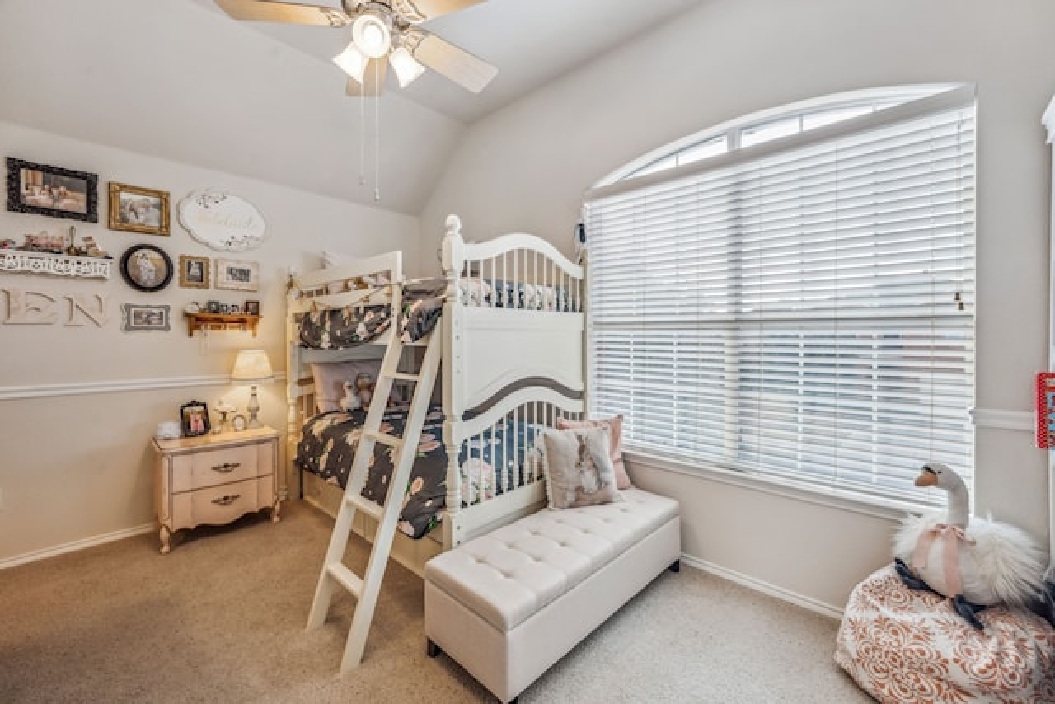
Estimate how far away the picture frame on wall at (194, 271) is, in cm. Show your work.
Endpoints: (194, 255), (194, 288)
Actual size ≈ 22.8 cm
Size in pixels = 288 - 255 = 33 px
Focal length ≈ 440 px
Depth = focal length × actual size / size in pixels = 440 × 22.8 / 33 = 304.0 cm
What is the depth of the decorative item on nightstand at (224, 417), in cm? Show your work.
Endpoints: (220, 398), (221, 433)
Actual size ≈ 25.1 cm
Size in pixels = √((221 - 220)² + (433 - 398)²) = 35 px
Depth = focal length × actual size / size in pixels = 440 × 25.1 / 35 = 315.5 cm
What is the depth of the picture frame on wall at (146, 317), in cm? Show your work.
Endpoints: (122, 317), (170, 317)
Actual size ≈ 31.8 cm
Size in pixels = 170 - 122 = 48 px
Depth = focal length × actual size / size in pixels = 440 × 31.8 / 48 = 291.5 cm
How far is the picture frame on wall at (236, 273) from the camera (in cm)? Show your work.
Endpoints: (214, 273), (259, 277)
Actual size ≈ 33.9 cm
Size in pixels = √((259 - 214)² + (277 - 273)²) = 45 px
Depth = focal length × actual size / size in pixels = 440 × 33.9 / 45 = 331.5 cm
